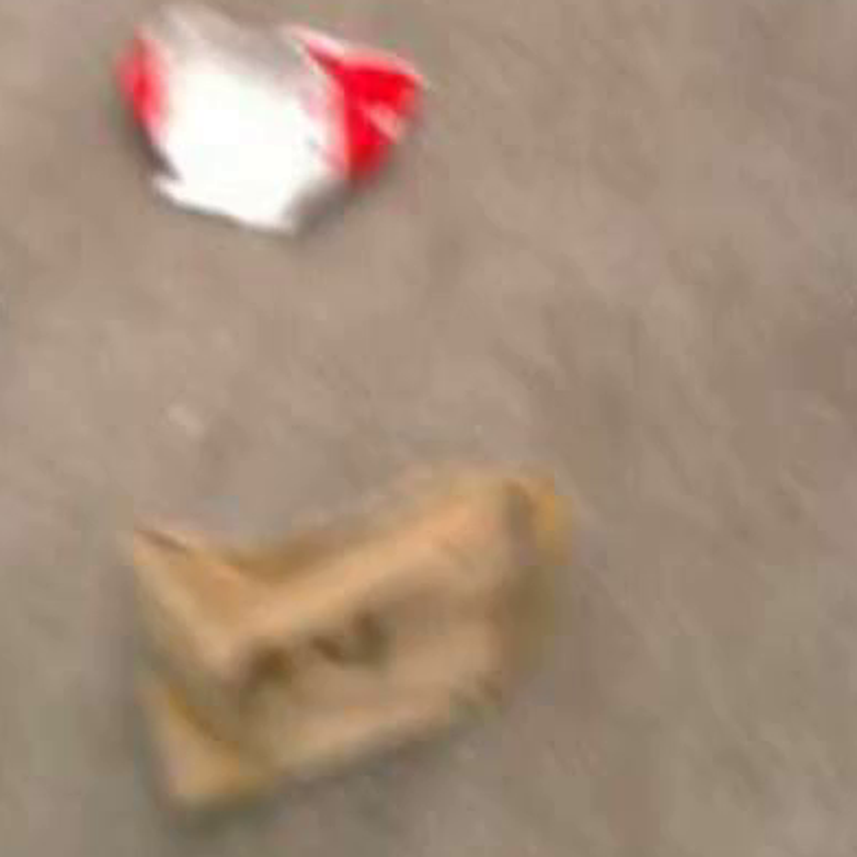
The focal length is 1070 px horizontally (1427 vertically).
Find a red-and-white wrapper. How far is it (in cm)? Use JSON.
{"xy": [266, 119], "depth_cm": 57.3}
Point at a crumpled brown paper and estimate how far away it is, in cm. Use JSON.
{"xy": [345, 630], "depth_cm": 39.5}
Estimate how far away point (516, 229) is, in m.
0.58
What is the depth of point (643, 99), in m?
0.64
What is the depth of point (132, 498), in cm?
47.9
